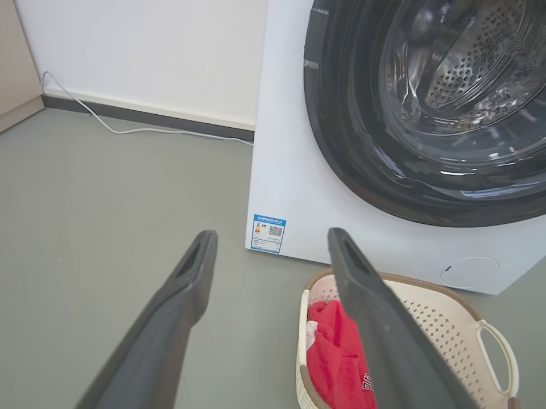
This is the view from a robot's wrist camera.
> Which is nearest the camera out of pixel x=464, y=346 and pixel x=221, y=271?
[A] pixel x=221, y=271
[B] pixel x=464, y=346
[B]
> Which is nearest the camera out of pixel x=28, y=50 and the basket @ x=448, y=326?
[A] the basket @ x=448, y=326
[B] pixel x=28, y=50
[A]
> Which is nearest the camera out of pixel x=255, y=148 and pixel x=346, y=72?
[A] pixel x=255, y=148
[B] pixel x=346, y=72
[B]
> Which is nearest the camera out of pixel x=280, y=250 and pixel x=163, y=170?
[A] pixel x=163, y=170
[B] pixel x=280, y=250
[B]
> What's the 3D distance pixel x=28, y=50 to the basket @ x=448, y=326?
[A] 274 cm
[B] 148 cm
[B]
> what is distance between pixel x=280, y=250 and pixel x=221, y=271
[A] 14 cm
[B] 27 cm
[A]
